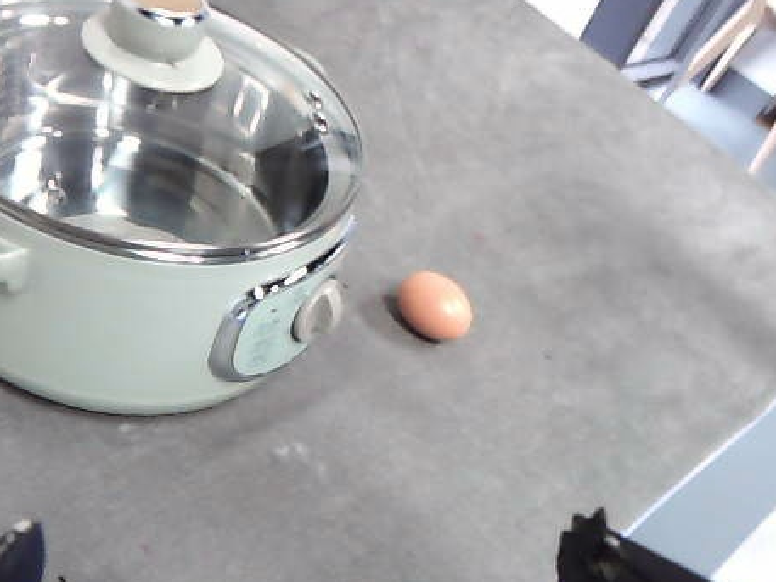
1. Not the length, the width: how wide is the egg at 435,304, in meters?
0.056 meters
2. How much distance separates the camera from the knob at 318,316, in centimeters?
42.3 centimeters
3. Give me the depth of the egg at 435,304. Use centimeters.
54.6 centimeters
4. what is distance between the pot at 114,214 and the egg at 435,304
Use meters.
0.231 meters
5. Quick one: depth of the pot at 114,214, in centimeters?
52.6 centimeters
